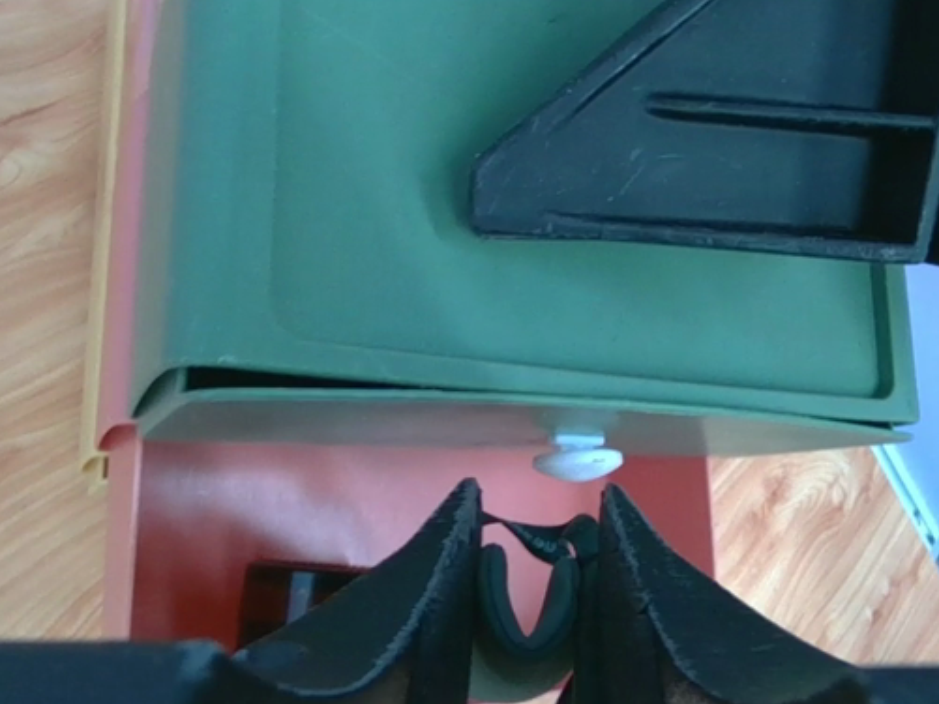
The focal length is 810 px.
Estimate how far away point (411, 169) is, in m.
0.15
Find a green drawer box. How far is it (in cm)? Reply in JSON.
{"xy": [345, 324], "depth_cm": 13.5}
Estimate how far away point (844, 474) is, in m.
0.54
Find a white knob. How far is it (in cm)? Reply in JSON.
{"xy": [580, 461], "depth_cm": 18.4}
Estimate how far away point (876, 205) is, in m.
0.15
